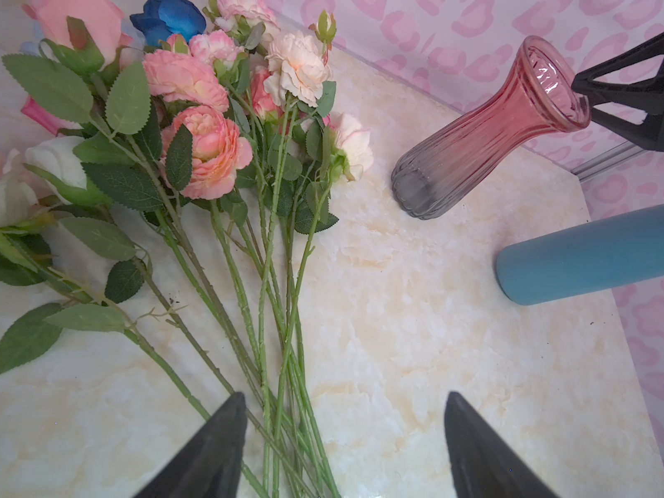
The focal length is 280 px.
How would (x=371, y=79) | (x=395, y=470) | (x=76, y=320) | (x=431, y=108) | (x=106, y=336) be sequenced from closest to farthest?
(x=76, y=320), (x=106, y=336), (x=395, y=470), (x=371, y=79), (x=431, y=108)

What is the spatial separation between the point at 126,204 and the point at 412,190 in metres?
0.321

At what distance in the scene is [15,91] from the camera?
26.8 centimetres

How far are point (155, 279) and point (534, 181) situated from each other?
0.745 metres

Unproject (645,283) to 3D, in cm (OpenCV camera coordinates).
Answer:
(72.9, 7.4, 61.3)

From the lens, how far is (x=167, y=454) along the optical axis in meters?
0.234

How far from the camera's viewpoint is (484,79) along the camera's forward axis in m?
0.544

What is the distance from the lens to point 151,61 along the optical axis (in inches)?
9.22

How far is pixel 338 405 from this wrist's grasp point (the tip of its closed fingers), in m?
0.231

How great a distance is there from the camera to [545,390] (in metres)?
0.434

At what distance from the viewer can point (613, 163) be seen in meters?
0.687

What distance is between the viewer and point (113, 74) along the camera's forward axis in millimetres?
226

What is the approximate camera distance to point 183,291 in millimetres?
275

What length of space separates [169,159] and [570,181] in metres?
0.895

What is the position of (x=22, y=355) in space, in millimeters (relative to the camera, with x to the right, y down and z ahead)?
(-229, 74, 217)

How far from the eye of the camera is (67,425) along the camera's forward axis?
0.217m

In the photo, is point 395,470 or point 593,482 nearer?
point 395,470

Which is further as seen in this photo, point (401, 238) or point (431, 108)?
point (431, 108)

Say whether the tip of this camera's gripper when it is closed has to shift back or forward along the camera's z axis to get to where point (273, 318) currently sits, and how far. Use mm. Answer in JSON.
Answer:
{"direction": "forward", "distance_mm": 206}

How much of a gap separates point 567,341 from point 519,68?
47.9cm

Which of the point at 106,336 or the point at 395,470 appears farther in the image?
the point at 395,470

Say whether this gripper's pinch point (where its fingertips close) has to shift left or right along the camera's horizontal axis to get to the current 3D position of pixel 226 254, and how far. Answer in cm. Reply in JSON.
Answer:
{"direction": "left", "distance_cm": 10.2}

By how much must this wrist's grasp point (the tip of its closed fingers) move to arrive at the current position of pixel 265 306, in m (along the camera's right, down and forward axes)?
(-0.073, 0.007, 0.206)

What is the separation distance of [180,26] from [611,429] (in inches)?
33.64

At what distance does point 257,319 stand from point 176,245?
0.102m

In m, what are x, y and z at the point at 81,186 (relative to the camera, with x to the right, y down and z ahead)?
(-0.197, -0.046, 0.228)

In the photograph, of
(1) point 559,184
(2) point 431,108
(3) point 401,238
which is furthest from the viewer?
(1) point 559,184
